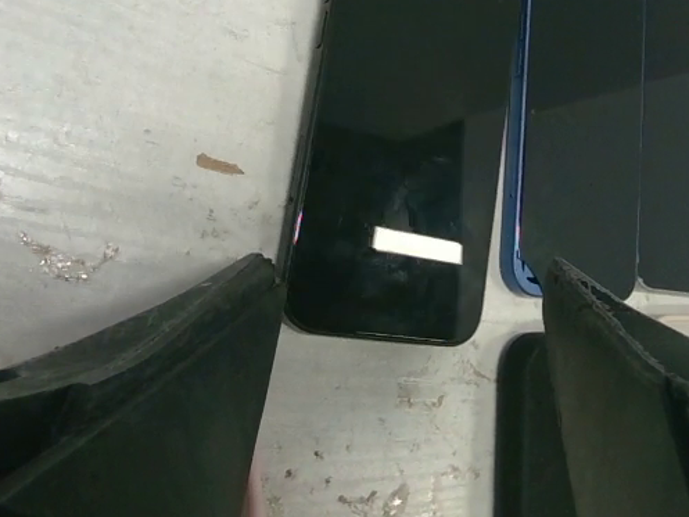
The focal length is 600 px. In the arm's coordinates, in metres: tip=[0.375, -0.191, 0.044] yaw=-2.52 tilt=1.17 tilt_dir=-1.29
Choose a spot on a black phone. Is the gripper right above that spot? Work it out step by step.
Black phone: at (682, 22)
Spot straight below the gripper: (349, 271)
Gap right in the image ≈ 0.174 m
Gap up in the image ≈ 0.126 m
Image right, in the arm's axes = (cos(yaw), sin(yaw)) = (cos(-2.52), sin(-2.52)) = (-0.813, -0.582)
Image up, in the arm's axes = (-sin(yaw), cos(yaw)) = (0.582, -0.813)
Move = gap right × image right + gap up × image up = 0.174 × (-0.813, -0.582) + 0.126 × (0.582, -0.813) = (-0.068, -0.204) m
Target = tip + move = (0.375, -0.191) + (-0.068, -0.204) = (0.307, -0.395) m
Distance to move = √((-0.068)² + (-0.204)²) = 0.215 m
Lined up (within 0.02 m)? 0.215 ≥ 0.02, so no
